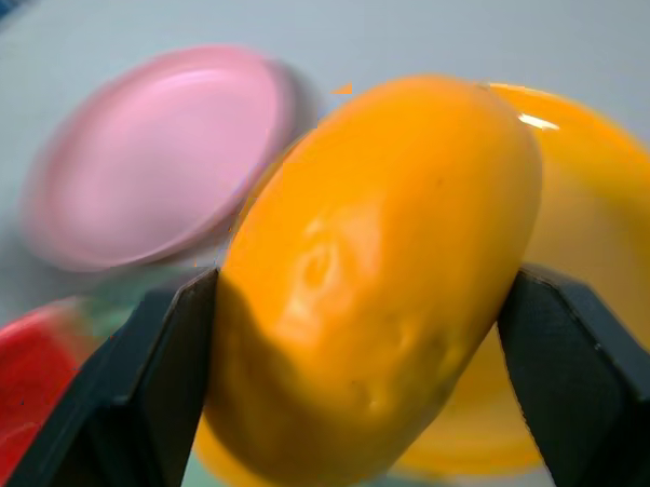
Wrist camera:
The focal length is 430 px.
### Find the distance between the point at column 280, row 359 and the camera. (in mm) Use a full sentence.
Relative to the camera, the point at column 280, row 359 sits at a depth of 75 mm.

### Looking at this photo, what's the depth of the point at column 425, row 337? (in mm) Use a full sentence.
The scene depth at the point at column 425, row 337 is 74 mm.

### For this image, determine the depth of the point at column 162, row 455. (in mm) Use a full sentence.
The camera sees the point at column 162, row 455 at a depth of 63 mm.

